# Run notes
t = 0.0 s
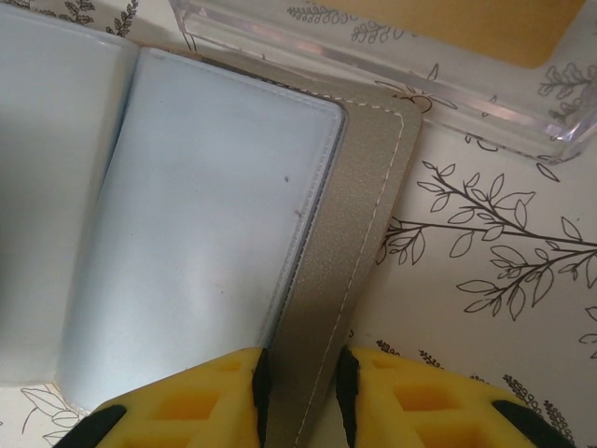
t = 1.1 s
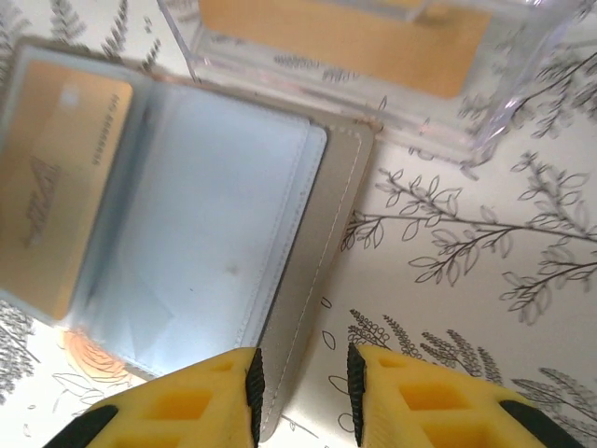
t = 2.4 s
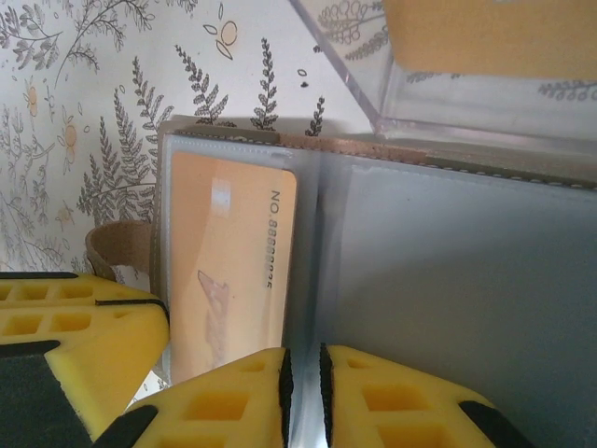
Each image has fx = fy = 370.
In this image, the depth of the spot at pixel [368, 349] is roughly 3.6 in.
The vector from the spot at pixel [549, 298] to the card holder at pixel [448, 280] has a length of 0.7 in.
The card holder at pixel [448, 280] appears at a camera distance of 3.1 in.
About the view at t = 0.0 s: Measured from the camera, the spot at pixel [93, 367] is 3.9 in away.
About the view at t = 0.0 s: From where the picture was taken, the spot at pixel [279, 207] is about 3.3 in away.
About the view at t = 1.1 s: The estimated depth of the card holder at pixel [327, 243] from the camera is 4.6 in.
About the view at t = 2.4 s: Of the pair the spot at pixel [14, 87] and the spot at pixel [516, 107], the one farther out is the spot at pixel [14, 87].
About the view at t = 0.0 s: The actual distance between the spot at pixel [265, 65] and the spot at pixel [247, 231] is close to 1.7 in.
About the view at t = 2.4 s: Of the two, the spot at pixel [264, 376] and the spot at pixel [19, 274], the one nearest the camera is the spot at pixel [264, 376].
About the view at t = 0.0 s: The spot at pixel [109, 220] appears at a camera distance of 3.8 in.
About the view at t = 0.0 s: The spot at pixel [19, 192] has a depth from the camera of 3.8 in.
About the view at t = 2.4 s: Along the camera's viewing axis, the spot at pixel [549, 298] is 2.6 in out.
